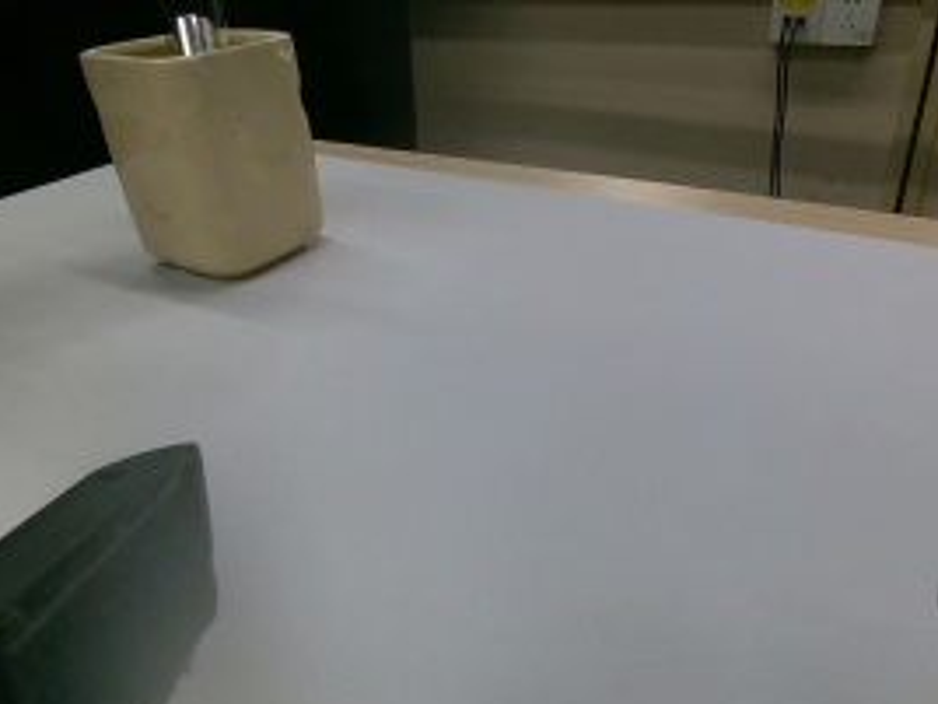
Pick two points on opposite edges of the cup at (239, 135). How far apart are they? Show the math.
Physical size: about 9.8 cm
Edge pixels: (121, 176), (307, 113)
Size in the image = sqrt((307 - 121)^2 + (176 - 113)^2) = 196 px
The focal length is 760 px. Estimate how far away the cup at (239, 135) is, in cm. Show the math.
Distance from the camera = focal length * physical size / size in the image = 760 * 9.8 / 196 = 38.0 cm
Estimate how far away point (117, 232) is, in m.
0.47
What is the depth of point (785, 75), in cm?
134.5
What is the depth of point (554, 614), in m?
0.20
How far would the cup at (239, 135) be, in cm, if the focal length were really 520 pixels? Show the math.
Distance from the camera = focal length * physical size / size in the image = 520 * 9.8 / 196 = 26.0 cm
